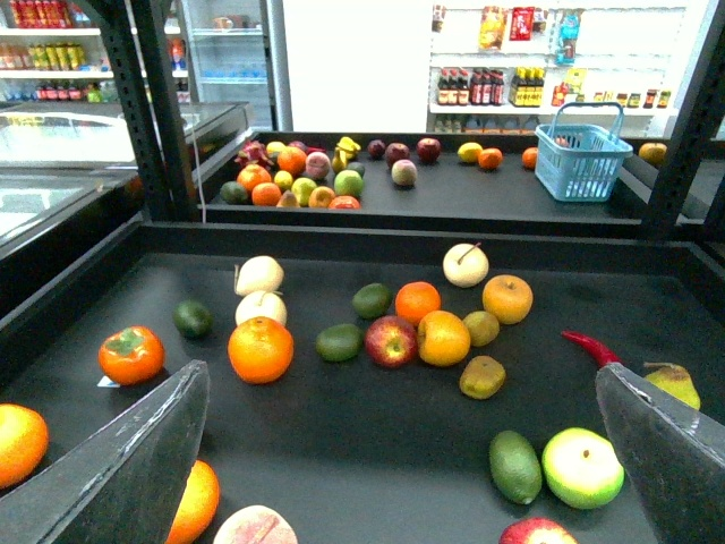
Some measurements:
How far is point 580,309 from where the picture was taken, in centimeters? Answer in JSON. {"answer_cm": 83.3}
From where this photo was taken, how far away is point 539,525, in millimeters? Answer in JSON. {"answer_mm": 444}
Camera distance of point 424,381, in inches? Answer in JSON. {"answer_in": 27.0}
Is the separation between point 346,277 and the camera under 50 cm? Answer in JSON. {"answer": false}
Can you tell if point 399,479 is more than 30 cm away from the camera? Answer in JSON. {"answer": true}
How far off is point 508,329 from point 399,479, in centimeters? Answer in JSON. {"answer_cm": 35.5}
